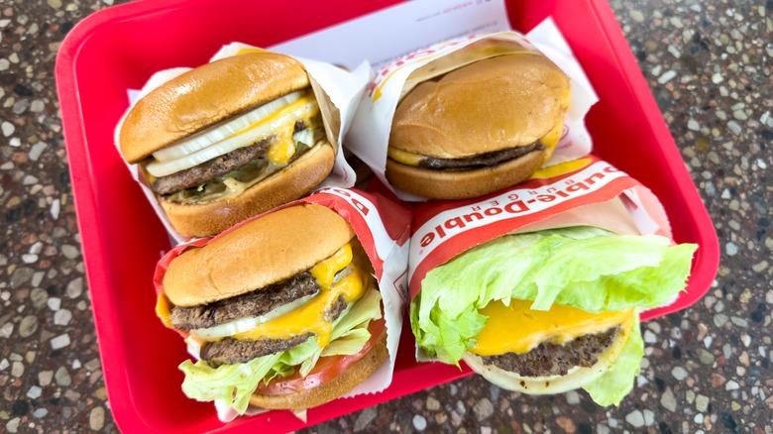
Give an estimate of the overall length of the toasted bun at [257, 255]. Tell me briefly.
A ruler laid along the toasted bun at [257, 255] would read about 3.7 inches.

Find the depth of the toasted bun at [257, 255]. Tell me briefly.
The depth of the toasted bun at [257, 255] is 12.5 inches.

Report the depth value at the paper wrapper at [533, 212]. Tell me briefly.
Along the camera's viewing axis, the paper wrapper at [533, 212] is 14.2 inches out.

